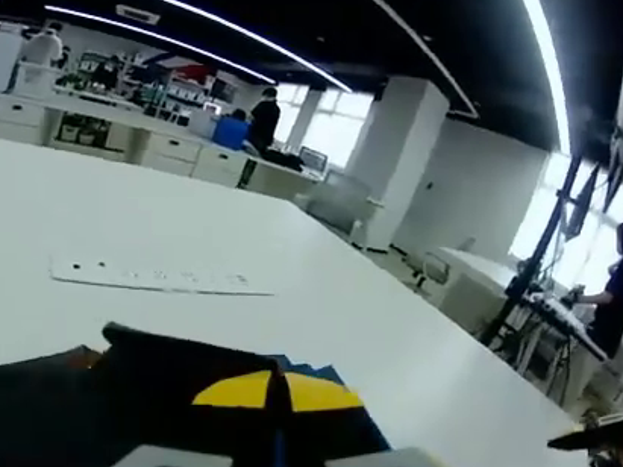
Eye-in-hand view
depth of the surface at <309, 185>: 3.242 m
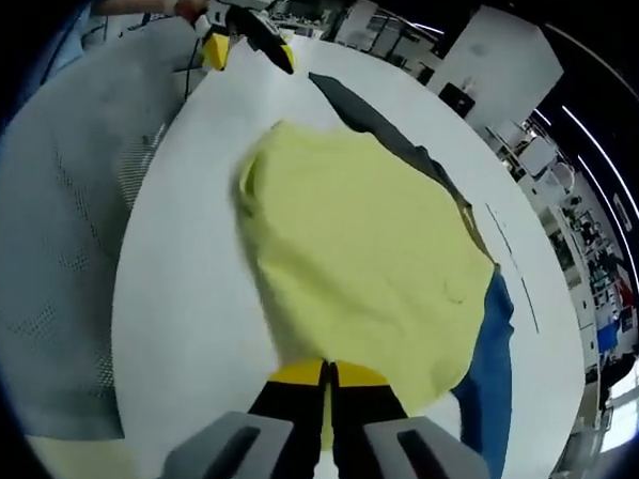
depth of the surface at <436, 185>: 0.298 m
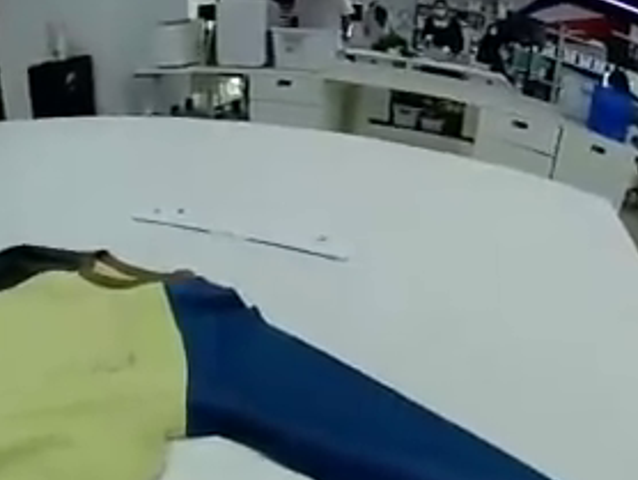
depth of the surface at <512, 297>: 0.498 m
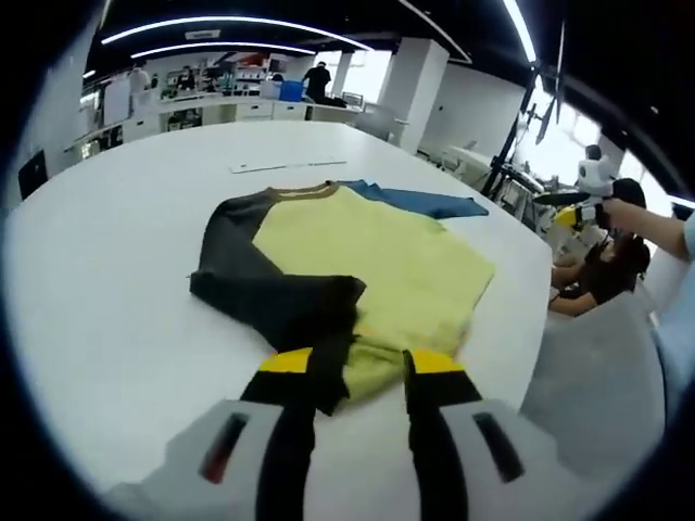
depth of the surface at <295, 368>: 0.092 m
